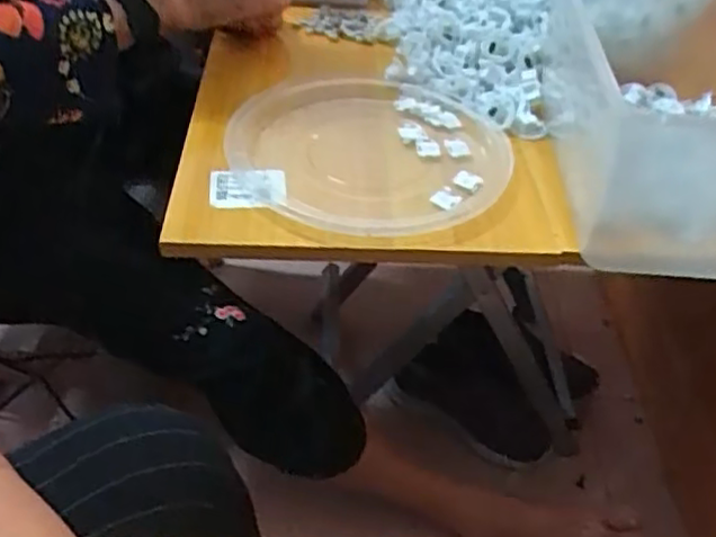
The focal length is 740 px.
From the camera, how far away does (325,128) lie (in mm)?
668

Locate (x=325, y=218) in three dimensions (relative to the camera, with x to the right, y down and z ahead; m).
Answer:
(-0.023, -0.036, 0.541)

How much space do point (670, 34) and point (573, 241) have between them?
0.311m

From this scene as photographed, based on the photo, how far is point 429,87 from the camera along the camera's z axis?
708mm

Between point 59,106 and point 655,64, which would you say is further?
point 655,64

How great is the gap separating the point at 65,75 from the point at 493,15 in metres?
0.429

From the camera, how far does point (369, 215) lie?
556 millimetres

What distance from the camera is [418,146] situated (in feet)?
2.076

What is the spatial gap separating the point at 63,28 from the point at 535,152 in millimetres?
407

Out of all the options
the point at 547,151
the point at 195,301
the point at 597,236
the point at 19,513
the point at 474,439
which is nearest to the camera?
the point at 19,513

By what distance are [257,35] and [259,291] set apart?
493mm

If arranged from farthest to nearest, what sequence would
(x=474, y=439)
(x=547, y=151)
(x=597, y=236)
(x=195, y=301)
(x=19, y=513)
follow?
(x=474, y=439) > (x=195, y=301) > (x=547, y=151) > (x=597, y=236) > (x=19, y=513)

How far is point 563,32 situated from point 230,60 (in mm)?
344

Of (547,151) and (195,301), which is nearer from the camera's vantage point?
(547,151)

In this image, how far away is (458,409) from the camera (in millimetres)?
1019

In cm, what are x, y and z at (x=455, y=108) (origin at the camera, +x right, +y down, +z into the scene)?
(9.0, -14.8, 68.7)

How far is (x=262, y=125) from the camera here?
2.227ft

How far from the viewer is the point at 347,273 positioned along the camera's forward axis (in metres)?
1.105

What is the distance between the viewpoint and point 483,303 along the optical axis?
824 mm

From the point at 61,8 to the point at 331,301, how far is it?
0.595 metres

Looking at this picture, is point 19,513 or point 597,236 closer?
point 19,513

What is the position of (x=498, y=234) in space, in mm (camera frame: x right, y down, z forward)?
(107, -26, 568)

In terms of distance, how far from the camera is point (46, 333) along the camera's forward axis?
934mm
